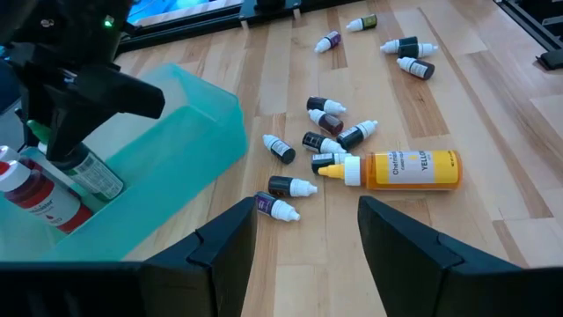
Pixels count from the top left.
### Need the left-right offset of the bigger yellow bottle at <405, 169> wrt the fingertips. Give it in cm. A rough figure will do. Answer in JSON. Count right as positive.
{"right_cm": 9}

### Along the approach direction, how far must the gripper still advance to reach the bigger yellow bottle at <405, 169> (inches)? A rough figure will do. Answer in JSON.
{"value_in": 5}

